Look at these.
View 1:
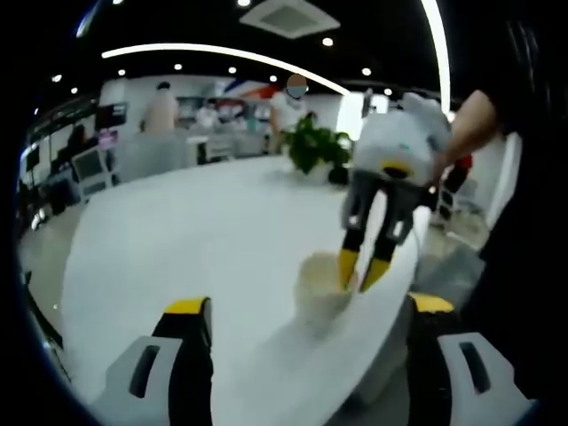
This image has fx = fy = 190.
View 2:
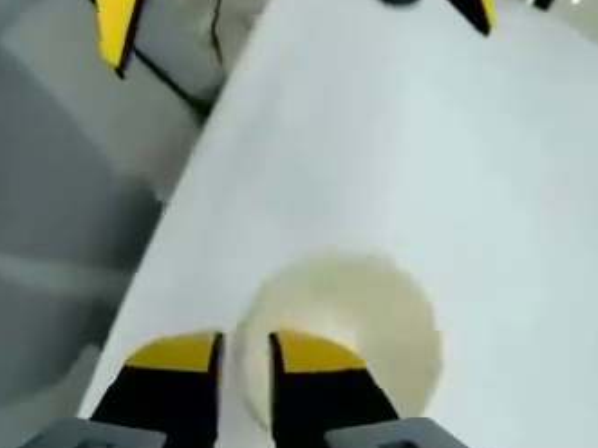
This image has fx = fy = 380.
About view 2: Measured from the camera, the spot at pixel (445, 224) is 27.0 cm away.
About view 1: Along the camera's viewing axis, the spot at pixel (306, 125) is 83.7 cm out.
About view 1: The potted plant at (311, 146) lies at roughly 75.0 cm from the camera.
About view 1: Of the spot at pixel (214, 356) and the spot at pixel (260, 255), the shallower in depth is the spot at pixel (214, 356).
